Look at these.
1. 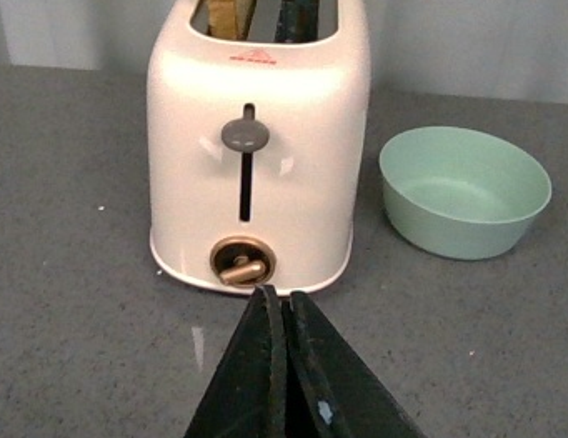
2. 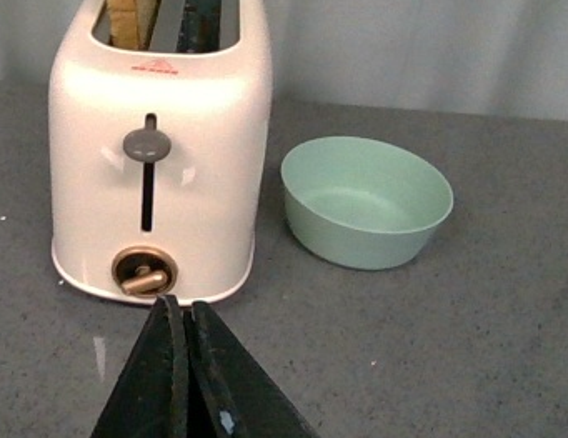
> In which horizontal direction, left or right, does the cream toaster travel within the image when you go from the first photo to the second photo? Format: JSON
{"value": "left"}
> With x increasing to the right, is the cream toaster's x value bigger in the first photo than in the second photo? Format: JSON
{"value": "yes"}
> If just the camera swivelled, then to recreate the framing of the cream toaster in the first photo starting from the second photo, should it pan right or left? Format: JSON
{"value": "left"}
